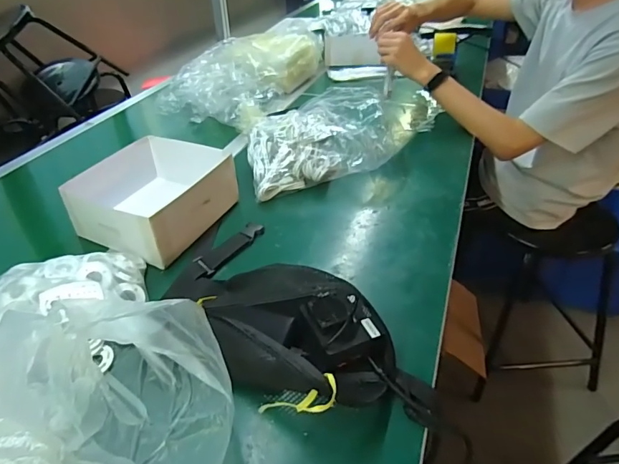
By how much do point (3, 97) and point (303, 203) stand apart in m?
1.459

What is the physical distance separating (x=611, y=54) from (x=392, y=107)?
423 millimetres

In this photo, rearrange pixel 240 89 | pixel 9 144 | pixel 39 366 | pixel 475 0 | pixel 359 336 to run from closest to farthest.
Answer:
pixel 39 366 → pixel 359 336 → pixel 240 89 → pixel 475 0 → pixel 9 144

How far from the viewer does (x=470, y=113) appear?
0.927 meters

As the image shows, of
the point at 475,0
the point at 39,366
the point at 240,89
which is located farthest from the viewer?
the point at 475,0

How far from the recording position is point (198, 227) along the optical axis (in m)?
0.651

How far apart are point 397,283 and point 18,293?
19.47 inches

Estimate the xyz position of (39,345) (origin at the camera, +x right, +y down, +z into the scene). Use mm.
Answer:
(-247, 103, 372)

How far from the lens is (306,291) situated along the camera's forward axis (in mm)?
514

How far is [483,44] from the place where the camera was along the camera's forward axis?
1.451m

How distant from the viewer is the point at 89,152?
1097mm

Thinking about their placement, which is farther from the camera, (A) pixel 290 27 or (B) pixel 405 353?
(A) pixel 290 27

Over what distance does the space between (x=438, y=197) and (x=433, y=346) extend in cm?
31.4

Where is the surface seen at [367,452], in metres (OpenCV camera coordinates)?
(0.050, 0.200, 0.419)

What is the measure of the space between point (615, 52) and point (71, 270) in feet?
3.254

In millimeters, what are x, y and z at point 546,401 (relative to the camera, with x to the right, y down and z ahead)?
(675, 480, 1362)

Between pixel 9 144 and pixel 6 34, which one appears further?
pixel 9 144

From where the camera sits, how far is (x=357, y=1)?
1.941 metres

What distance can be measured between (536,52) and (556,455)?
1.099 meters

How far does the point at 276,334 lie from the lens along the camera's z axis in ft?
1.626

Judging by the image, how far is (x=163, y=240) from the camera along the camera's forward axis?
58.6cm

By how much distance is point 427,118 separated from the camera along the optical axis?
98.8 centimetres

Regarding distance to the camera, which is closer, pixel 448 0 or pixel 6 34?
pixel 448 0
